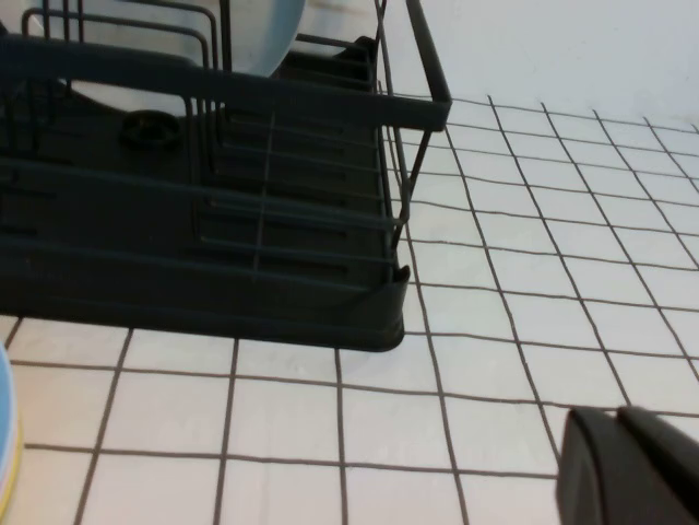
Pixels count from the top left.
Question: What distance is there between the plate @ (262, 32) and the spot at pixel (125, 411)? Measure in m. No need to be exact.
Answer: ~0.26 metres.

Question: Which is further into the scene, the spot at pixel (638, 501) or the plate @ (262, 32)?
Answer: The plate @ (262, 32).

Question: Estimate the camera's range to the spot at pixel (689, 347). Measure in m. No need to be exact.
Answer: ~0.44 metres.

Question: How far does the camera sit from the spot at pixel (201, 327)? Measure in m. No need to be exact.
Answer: ~0.36 metres.

